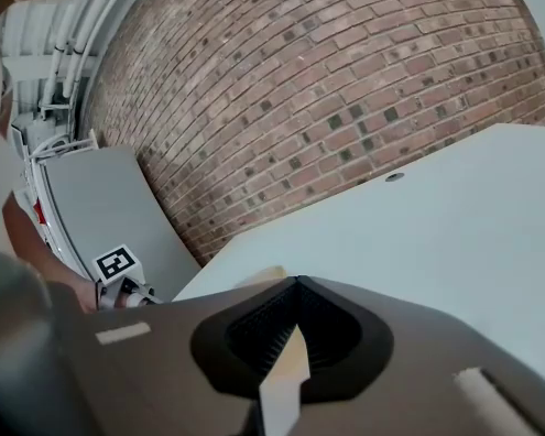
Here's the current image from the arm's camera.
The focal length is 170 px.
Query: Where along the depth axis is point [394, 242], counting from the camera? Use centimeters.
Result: 22
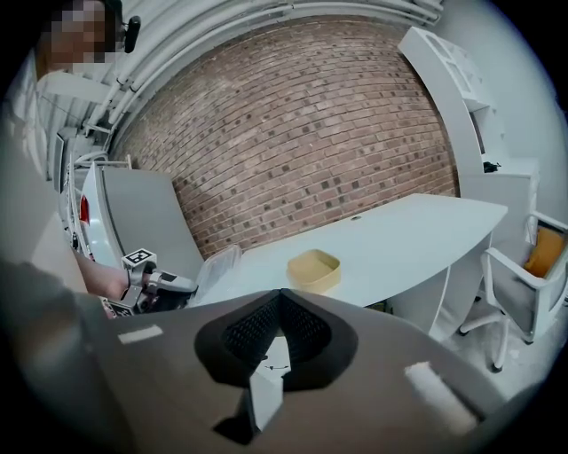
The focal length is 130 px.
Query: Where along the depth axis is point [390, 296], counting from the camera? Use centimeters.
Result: 21
